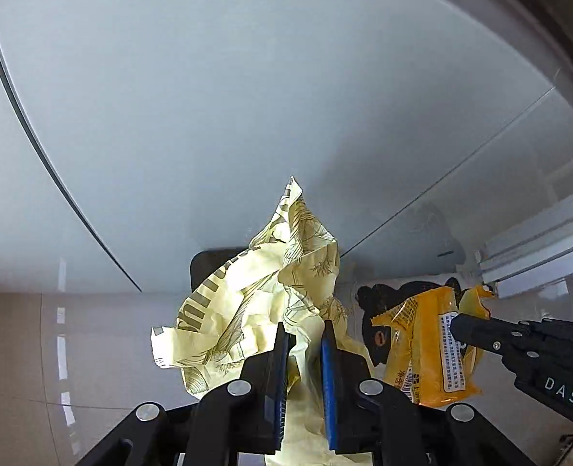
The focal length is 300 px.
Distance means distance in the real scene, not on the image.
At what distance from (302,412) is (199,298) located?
0.238 ft

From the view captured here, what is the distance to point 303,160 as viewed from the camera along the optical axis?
243mm

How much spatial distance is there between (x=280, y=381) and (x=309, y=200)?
0.246 m

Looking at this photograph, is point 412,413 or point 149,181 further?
point 149,181

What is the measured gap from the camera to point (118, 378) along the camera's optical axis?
575mm

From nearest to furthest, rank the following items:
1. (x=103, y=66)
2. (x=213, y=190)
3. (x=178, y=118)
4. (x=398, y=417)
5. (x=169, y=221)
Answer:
(x=398, y=417)
(x=103, y=66)
(x=178, y=118)
(x=213, y=190)
(x=169, y=221)

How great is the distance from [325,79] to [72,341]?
0.784 m

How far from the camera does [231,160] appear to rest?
0.756 ft

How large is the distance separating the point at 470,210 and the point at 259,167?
1.079 feet

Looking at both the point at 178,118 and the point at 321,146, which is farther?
the point at 321,146

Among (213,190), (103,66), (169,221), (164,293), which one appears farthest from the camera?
(164,293)

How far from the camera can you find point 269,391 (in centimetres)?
7.4

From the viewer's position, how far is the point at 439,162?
0.257 meters

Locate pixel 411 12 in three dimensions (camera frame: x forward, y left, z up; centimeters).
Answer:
(11.2, -6.1, 11.6)

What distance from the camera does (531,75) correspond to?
5.39 inches

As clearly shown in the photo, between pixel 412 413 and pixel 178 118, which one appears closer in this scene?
pixel 412 413

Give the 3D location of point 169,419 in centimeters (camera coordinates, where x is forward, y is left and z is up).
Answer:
(6.4, 3.3, -4.9)

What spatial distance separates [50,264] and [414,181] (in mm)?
552

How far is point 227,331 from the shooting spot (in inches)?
5.19

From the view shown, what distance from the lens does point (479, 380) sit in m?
0.819

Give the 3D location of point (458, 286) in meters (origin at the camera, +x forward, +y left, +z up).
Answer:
(0.961, -0.638, -0.190)

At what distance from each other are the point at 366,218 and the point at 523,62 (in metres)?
0.271

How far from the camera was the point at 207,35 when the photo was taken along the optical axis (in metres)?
0.122
